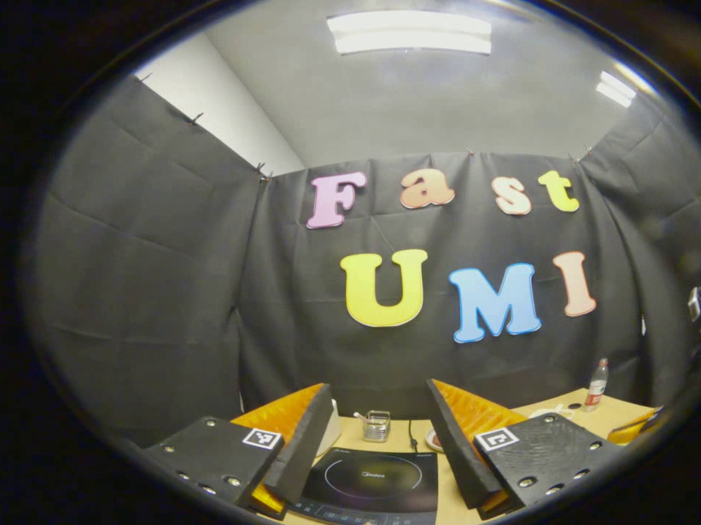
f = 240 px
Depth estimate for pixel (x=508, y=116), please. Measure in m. 1.520 m
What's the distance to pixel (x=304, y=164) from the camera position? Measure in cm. 281.0 cm
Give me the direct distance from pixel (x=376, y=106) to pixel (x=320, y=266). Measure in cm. 210.9 cm
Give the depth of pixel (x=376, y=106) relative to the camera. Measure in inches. 75.8 in
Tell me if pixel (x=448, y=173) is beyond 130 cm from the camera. Nope
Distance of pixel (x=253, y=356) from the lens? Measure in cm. 91.0 cm
